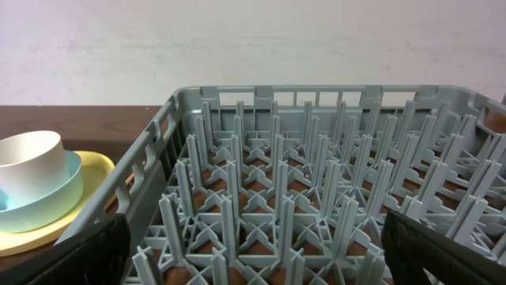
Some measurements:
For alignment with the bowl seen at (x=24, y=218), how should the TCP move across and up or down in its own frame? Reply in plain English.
Aligning the claw with the bowl seen at (x=24, y=218) in the tool frame takes 0.25 m to the left and 0.12 m down.
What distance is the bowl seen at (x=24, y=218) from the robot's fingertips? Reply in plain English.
The distance from the fingertips to the bowl seen at (x=24, y=218) is 0.31 m.
